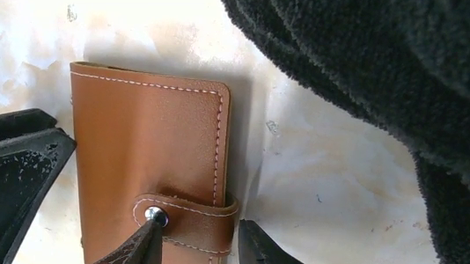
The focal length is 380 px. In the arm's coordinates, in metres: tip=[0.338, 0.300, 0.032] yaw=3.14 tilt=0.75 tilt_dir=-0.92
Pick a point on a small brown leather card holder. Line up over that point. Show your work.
Small brown leather card holder: pixel (150, 118)
Spot straight below the gripper: (202, 226)
Gap right in the image ≈ -0.024 m
Gap up in the image ≈ 0.040 m
Image right, in the arm's axes = (cos(yaw), sin(yaw)) = (cos(3.14), sin(3.14)) = (-1.000, 0.002)
Image up, in the arm's axes = (-sin(yaw), cos(yaw)) = (-0.002, -1.000)
Move = gap right × image right + gap up × image up = -0.024 × (-1.000, 0.002) + 0.040 × (-0.002, -1.000) = (0.024, -0.040) m
Goal = tip + move = (0.338, 0.300) + (0.024, -0.040) = (0.362, 0.260) m
Distance to move = √(0.024² + (-0.040)²) = 0.047 m
Already lined up (within 0.02 m)? 0.047 ≥ 0.02, so no
